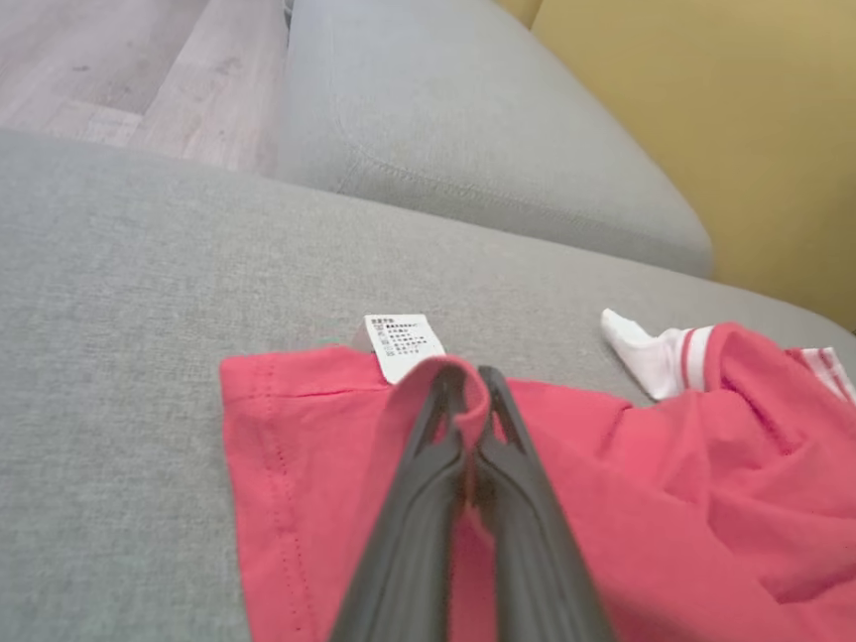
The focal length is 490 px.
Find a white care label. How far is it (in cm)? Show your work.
Position in the image: (402, 337)
Endpoints: (375, 352), (427, 321)
Span in pixels = √((427 − 375)² + (352 − 321)²) = 61 px
Physical span ≈ 2.4 cm
Distance = focal length × physical span / span in pixels = 490 × 2.4 / 61 = 19.3 cm
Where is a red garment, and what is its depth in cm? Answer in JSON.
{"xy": [786, 563], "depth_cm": 18.7}
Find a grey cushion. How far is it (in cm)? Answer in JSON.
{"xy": [441, 121], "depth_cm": 52.6}
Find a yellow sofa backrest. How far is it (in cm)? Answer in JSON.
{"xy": [838, 126], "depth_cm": 60.0}
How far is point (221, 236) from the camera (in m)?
0.24
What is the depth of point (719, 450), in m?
0.21
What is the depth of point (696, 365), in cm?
25.2
